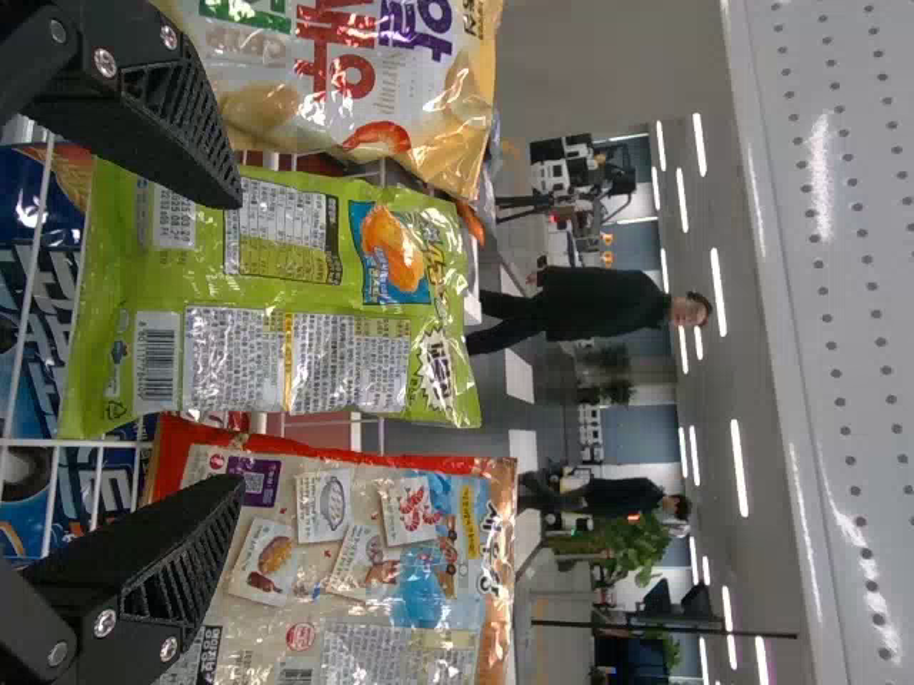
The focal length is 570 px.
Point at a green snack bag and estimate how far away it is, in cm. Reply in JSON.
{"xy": [309, 300], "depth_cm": 31.7}
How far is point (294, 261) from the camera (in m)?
0.310
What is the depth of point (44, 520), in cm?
32.3
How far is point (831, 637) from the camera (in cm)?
28.8
